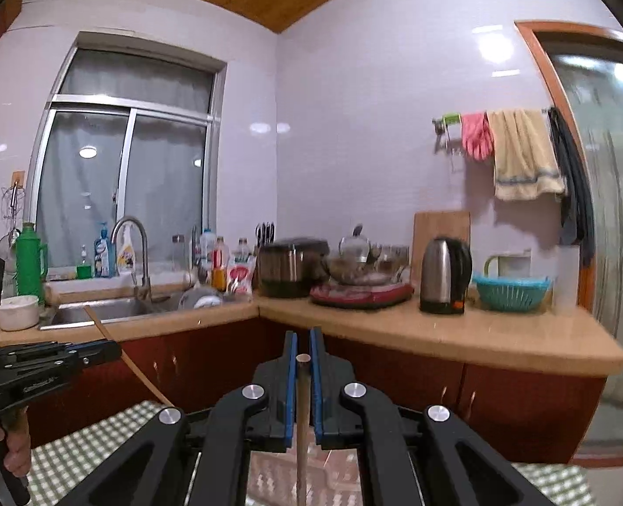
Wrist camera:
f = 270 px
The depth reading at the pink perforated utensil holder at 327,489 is 23.0 cm.
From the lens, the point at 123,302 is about 94.5 cm away.
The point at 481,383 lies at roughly 44.5 cm from the camera.
